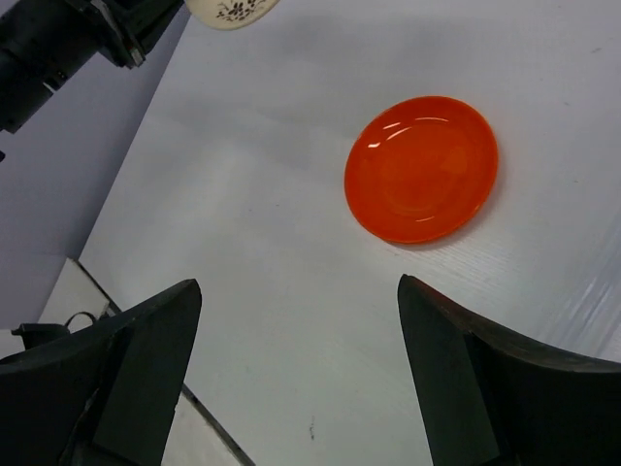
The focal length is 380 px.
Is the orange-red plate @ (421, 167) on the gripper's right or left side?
right
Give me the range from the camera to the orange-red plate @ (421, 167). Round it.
0.38 m
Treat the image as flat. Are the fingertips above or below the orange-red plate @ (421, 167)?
below
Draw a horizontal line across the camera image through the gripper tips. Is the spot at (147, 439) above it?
no
